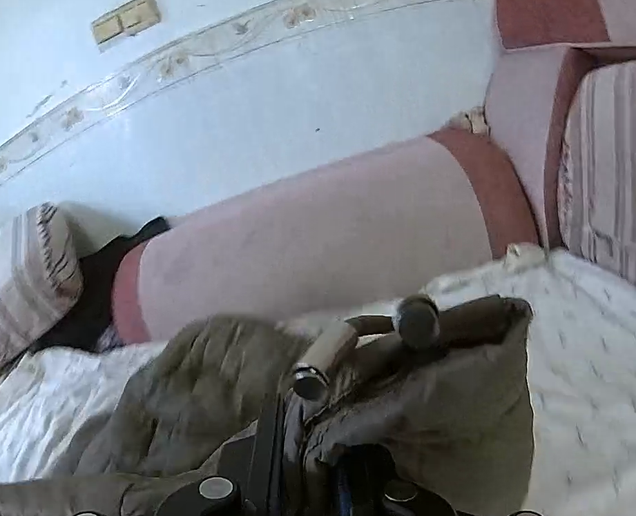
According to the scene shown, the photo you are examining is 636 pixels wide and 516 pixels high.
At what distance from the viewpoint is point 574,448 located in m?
0.312

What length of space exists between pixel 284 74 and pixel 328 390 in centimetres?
88.7

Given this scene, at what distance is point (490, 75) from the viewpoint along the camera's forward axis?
0.841m

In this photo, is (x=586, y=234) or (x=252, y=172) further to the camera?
(x=252, y=172)

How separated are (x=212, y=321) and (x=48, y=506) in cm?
36.0

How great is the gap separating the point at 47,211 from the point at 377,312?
81.6 centimetres

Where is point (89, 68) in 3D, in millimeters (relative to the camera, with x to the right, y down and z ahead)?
(-543, -473, 848)

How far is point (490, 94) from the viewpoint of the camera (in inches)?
30.78

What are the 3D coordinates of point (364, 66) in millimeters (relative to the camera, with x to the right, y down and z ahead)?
(103, -416, 852)

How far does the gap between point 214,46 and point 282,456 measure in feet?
3.079

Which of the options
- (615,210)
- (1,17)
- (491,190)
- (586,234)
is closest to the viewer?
(615,210)

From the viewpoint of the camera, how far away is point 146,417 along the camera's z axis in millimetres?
436

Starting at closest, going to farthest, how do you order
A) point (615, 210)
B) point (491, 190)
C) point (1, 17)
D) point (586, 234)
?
1. point (615, 210)
2. point (586, 234)
3. point (491, 190)
4. point (1, 17)

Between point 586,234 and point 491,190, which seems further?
point 491,190

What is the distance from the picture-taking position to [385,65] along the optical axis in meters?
0.849

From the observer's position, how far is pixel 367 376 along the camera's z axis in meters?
0.090

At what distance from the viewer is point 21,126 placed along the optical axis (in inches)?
35.11

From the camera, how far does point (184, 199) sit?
960 millimetres

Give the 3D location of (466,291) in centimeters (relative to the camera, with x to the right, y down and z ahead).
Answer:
(22.7, 4.8, 62.1)

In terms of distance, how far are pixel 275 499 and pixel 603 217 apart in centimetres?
57.0

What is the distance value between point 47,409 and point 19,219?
494 mm

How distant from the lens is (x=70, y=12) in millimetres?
794
